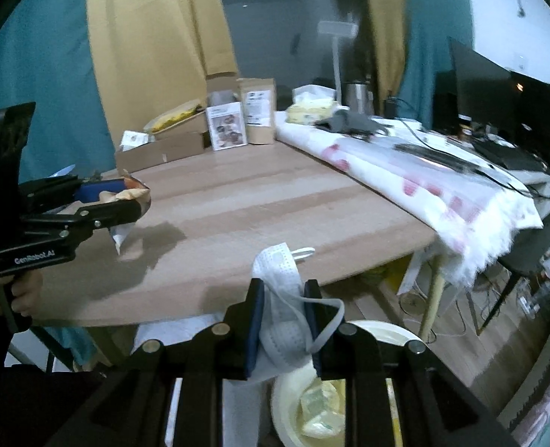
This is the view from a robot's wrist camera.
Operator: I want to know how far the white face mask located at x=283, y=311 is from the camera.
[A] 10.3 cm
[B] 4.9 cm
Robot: A
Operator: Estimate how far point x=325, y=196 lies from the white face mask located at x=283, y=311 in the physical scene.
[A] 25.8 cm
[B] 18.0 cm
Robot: A
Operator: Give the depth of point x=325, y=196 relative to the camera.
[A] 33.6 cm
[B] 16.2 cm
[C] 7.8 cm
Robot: A
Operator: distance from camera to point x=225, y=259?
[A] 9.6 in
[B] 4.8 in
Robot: A
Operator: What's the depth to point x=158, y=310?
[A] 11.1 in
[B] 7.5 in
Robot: B
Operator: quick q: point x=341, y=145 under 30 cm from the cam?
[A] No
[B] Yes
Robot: A
